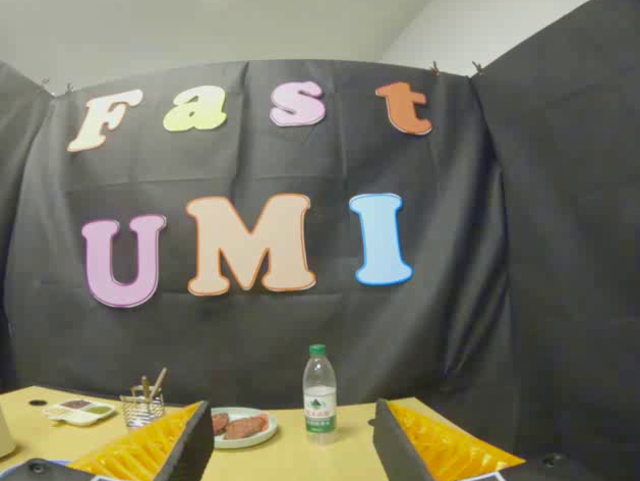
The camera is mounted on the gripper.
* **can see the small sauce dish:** 1.
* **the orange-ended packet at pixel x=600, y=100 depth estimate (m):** Not in view.
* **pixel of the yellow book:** Yellow book not found.
